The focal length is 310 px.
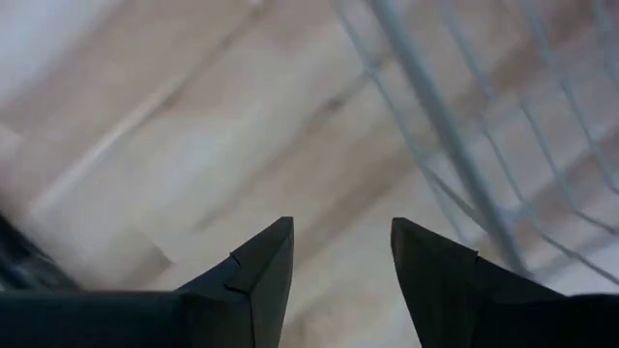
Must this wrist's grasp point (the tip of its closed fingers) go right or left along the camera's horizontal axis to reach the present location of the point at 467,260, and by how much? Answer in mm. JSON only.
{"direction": "right", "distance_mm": 25}

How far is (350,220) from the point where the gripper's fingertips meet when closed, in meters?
0.11

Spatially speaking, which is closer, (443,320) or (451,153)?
(443,320)

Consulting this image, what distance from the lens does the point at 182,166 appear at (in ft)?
0.70

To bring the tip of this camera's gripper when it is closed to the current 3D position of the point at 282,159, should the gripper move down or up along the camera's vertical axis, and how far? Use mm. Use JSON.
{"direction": "up", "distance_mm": 30}

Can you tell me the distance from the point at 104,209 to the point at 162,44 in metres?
0.12

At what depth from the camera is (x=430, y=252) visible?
0.07m

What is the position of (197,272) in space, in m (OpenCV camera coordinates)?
(-0.082, 0.068, 0.222)

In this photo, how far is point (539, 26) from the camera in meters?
0.20

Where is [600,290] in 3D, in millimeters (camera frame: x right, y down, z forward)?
(206, 81, 222)

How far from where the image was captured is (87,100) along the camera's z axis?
0.21 metres

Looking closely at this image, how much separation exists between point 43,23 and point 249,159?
158mm

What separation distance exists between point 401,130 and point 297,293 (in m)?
0.14

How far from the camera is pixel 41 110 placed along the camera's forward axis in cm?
20.7

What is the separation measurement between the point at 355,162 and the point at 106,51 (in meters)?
0.18

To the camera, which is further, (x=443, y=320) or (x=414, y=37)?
(x=414, y=37)

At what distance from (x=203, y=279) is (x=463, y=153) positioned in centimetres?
19.6

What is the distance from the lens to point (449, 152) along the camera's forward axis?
210mm

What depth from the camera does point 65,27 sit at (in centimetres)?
20.0

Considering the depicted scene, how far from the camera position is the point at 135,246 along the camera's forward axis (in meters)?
0.22

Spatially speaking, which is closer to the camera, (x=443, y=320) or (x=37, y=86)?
(x=443, y=320)

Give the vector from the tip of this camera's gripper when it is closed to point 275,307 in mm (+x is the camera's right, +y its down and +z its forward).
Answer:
(-20, 14, -31)

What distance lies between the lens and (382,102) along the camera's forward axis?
0.21 m

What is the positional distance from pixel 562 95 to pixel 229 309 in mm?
248

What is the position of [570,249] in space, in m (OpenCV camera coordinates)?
(0.182, 0.052, 0.218)
